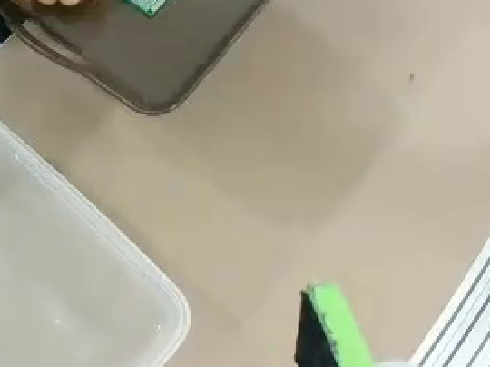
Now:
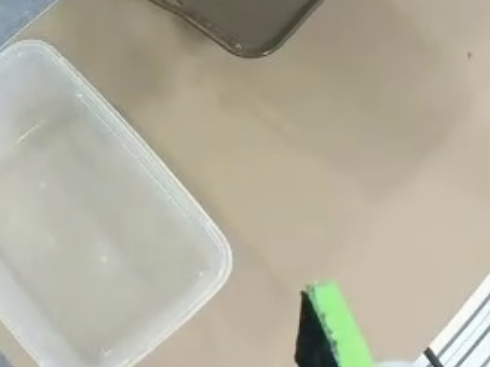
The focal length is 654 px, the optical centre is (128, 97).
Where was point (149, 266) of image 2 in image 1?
[105, 324]
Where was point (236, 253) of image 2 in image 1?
[192, 305]
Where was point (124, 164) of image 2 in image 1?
[69, 223]
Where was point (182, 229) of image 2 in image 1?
[134, 284]
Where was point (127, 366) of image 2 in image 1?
out of view
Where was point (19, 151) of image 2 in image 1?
out of view
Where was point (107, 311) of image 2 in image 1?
out of view
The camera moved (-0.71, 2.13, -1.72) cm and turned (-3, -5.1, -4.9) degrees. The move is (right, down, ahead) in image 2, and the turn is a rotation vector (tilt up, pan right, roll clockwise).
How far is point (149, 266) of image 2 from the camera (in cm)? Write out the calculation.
Same point in image 1: (105, 324)
Lens distortion: too large to triangulate
Depth by eye ≈ 67.9 cm
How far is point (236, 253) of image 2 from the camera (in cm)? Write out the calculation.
Same point in image 1: (192, 305)
Lens distortion: too large to triangulate
Depth by eye ≈ 67.4 cm
